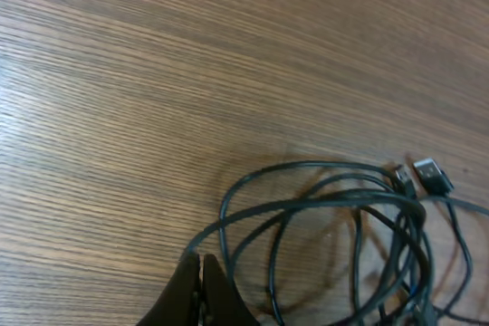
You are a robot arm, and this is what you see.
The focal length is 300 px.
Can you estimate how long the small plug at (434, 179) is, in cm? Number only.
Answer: 3.2
